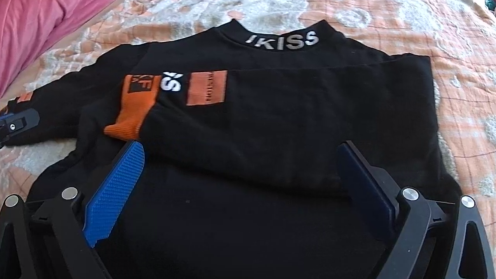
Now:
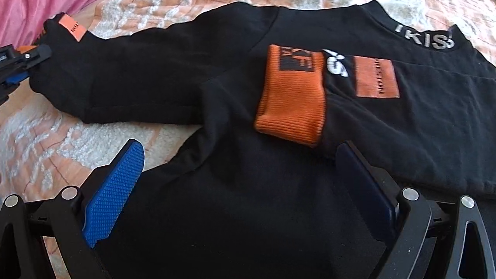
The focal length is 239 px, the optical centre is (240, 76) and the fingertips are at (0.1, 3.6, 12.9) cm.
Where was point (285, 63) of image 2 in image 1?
[133, 87]
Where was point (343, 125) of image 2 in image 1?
[155, 127]
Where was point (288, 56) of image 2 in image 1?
[135, 81]
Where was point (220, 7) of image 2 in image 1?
[109, 50]
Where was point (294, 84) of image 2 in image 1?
[134, 101]
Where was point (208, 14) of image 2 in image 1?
[101, 57]
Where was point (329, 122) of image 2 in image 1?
[144, 126]
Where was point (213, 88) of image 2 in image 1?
[87, 110]
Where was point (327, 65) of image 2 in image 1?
[161, 84]
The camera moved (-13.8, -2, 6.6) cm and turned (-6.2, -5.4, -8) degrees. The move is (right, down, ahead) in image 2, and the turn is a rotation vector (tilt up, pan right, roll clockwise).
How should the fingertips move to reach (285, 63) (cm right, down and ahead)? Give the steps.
Match in image 1: (133, 87)
Lens distortion: too large to triangulate
Estimated depth ≈ 20.0 cm
Right of the camera = (x - centre x) · depth / focal length = (285 - 240) · 20.0 / 239 = 3.8 cm
Down from the camera = (y - centre y) · depth / focal length = (63 - 76) · 20.0 / 239 = -1.1 cm
Offset = (right, down, depth) - fingertips = (3.8, -1.1, 20.0) - (0.1, 3.6, 12.9) = (3.7, -4.7, 7.1) cm
Between the fingers? no
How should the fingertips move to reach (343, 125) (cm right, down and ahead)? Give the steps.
Match in image 1: (155, 127)
Lens distortion: too large to triangulate
Estimated depth ≈ 15.1 cm
Right of the camera ≈ 7.1 cm
Down from the camera ≈ 3.4 cm
Offset = (right, down, depth) - fingertips = (7.1, 3.4, 15.1) - (0.1, 3.6, 12.9) = (7.0, -0.2, 2.2) cm
Between the fingers? no
